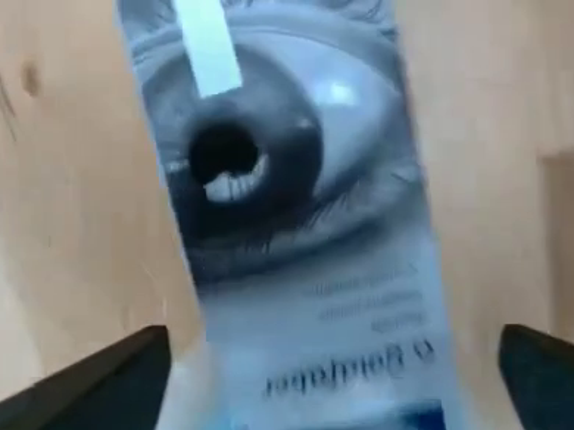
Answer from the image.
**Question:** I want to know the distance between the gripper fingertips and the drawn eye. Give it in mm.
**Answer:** ~44 millimetres.

